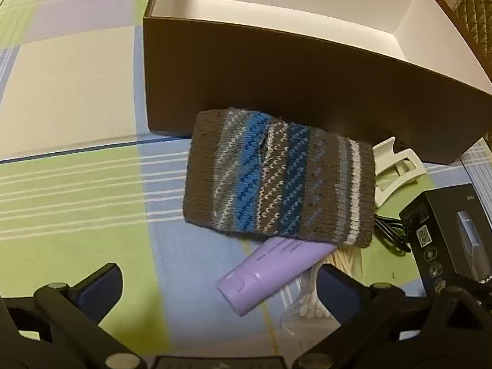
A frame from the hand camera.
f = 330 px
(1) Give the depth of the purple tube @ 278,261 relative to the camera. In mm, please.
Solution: 212 mm
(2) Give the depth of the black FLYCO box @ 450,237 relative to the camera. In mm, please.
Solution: 221 mm
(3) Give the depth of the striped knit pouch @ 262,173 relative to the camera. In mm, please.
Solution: 224 mm
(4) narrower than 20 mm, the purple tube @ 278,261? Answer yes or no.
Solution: no
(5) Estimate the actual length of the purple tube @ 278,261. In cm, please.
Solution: 6.6 cm
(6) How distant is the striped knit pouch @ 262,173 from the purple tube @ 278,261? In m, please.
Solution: 0.061 m
